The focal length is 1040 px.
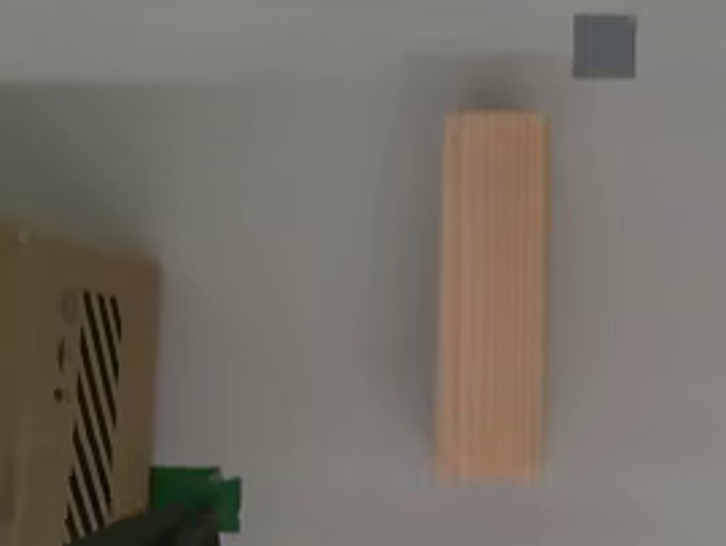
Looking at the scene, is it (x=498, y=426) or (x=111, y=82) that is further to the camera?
(x=111, y=82)

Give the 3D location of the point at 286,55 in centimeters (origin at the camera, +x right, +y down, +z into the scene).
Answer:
(-2.9, -8.6, 43.4)

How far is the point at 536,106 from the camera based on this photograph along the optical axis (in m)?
0.414

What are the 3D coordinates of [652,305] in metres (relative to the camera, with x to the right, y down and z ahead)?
(0.113, 0.013, 0.398)

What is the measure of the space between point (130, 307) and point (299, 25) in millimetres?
131

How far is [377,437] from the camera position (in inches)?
16.30

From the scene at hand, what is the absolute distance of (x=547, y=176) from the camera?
1.156ft

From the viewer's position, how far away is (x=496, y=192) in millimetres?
353

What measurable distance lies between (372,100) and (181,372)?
133mm

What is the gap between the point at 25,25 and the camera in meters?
0.456

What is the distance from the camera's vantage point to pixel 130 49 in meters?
0.447

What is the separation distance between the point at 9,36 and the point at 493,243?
23.0 cm

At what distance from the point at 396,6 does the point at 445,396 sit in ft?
0.548

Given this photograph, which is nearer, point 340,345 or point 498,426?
point 498,426

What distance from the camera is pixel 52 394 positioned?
13.54 inches

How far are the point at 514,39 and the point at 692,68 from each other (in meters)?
0.071

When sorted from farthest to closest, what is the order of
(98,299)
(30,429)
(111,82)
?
(111,82) → (98,299) → (30,429)

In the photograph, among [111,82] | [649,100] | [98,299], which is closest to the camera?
[98,299]

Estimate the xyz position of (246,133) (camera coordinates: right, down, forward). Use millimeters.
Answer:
(-45, -55, 435)

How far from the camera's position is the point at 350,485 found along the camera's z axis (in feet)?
1.359

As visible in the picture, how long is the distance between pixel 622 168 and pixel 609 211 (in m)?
0.018

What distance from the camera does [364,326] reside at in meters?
0.419

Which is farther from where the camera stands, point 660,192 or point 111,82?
point 111,82
